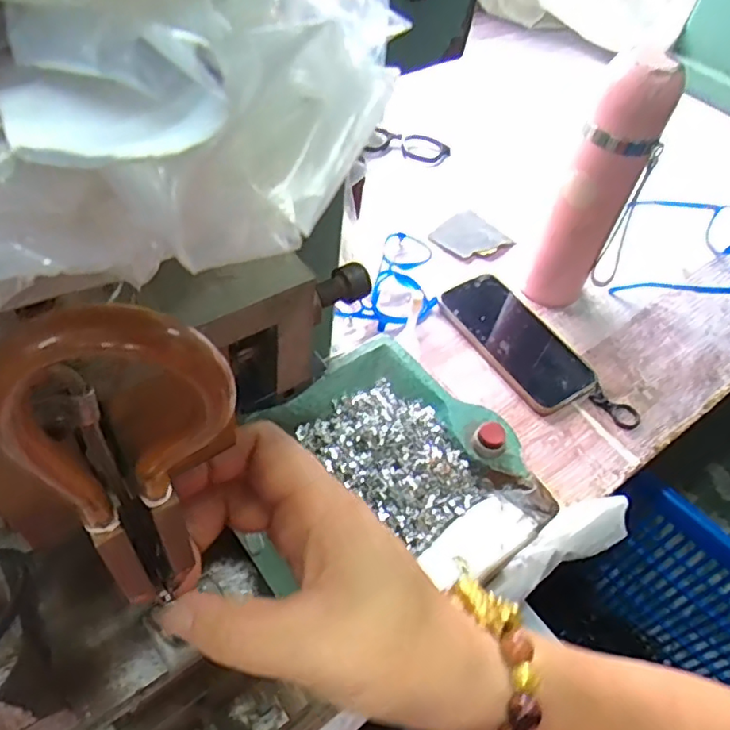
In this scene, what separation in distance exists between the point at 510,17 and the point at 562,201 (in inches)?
27.14

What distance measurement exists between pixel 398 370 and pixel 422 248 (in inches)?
8.69

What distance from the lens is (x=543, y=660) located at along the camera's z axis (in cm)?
23.2

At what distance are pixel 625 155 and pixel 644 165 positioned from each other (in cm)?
1.8

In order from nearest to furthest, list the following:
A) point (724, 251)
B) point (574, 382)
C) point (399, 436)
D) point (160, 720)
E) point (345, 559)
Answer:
1. point (345, 559)
2. point (160, 720)
3. point (399, 436)
4. point (574, 382)
5. point (724, 251)

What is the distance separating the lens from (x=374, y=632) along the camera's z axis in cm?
19.7

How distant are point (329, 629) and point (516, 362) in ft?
1.341

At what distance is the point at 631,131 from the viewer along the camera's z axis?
18.71 inches

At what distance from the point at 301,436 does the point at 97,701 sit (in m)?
0.233

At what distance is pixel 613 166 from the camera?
500mm

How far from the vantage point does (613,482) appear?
1.648ft

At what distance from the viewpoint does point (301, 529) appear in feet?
0.696

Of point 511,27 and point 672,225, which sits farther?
point 511,27

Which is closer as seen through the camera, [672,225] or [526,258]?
[526,258]

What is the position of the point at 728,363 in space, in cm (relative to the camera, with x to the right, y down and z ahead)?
(36.5, -0.1, 59.9)

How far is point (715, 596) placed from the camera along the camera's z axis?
3.037 ft

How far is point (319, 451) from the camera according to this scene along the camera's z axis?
41.9 centimetres

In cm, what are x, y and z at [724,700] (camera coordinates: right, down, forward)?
(16.4, 15.3, 27.2)

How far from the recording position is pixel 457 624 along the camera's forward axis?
0.214 metres

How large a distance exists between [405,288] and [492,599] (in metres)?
0.398

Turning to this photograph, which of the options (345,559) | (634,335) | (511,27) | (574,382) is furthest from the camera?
(511,27)

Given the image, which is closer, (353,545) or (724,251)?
(353,545)

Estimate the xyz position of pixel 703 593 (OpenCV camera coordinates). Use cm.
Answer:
(53.2, 36.0, 93.9)
